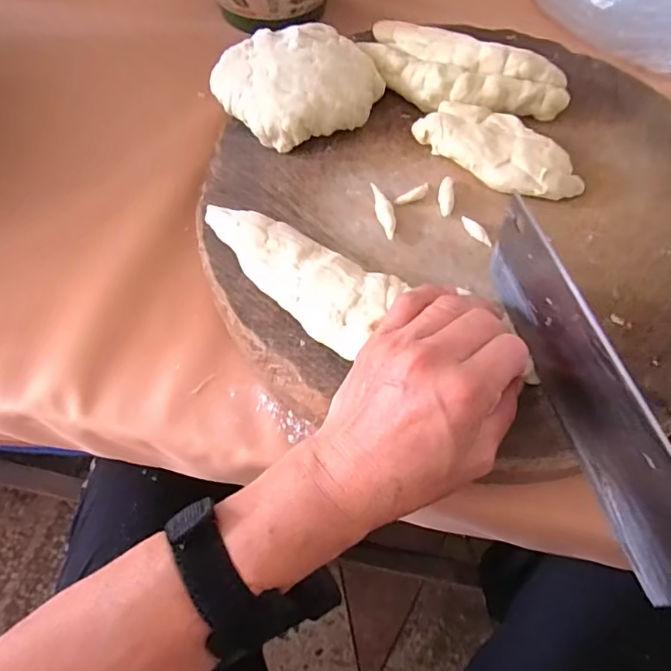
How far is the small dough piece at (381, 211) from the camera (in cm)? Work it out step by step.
Opposite edges: (378, 188), (389, 240)
True size: about 3.4 cm
Apparent size = sqrt((389 - 378)^2 + (240 - 188)^2) = 53 px
Focal length: about 520 px
Depth = focal length * true size / apparent size = 520 * 3.4 / 53 = 33.4 cm
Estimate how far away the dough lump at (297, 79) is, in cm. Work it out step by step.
Opposite edges: (209, 87), (385, 87)
True size: about 12.4 cm
Apparent size = 385 - 209 = 176 px
Depth = focal length * true size / apparent size = 520 * 12.4 / 176 = 36.6 cm
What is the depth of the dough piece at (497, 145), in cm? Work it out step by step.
Opposite edges: (435, 112), (578, 196)
True size: about 11.1 cm
Apparent size = sqrt((578 - 435)^2 + (196 - 112)^2) = 166 px
Depth = focal length * true size / apparent size = 520 * 11.1 / 166 = 34.8 cm
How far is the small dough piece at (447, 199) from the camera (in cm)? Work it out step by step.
Opposite edges: (446, 176), (446, 217)
True size: about 2.6 cm
Apparent size = 217 - 176 = 41 px
Depth = focal length * true size / apparent size = 520 * 2.6 / 41 = 33.0 cm
